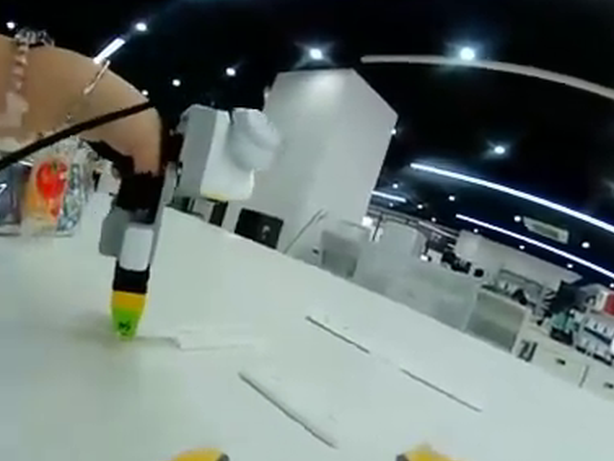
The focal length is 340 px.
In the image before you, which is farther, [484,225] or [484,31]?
[484,225]

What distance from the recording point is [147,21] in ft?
10.470

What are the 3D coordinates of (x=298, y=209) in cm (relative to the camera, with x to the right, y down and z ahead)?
(-7.1, -18.6, 300.5)

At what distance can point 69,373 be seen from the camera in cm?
17.6

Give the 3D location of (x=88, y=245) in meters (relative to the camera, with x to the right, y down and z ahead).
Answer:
(-0.377, 0.010, 0.510)

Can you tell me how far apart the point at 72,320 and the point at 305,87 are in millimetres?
3315

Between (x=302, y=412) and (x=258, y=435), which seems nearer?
(x=258, y=435)

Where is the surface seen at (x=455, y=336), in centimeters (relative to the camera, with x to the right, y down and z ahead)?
(39.9, 27.1, 82.5)

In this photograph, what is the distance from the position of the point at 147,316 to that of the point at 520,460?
16.32 inches

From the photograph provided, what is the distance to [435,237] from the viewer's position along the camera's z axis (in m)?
5.183

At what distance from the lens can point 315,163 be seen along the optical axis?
9.826 ft

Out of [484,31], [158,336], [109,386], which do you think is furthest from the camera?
[484,31]

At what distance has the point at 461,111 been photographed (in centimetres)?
348.6

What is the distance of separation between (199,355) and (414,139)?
16.078ft

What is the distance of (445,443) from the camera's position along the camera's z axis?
24.6 cm

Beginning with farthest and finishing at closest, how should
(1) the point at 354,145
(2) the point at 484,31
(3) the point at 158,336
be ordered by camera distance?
(1) the point at 354,145, (2) the point at 484,31, (3) the point at 158,336

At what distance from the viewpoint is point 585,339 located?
481.6 cm

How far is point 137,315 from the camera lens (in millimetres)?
250

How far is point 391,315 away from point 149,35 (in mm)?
4361

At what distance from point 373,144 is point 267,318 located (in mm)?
3311

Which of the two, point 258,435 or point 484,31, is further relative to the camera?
point 484,31

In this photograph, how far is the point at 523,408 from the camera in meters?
0.395

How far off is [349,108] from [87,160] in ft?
9.324
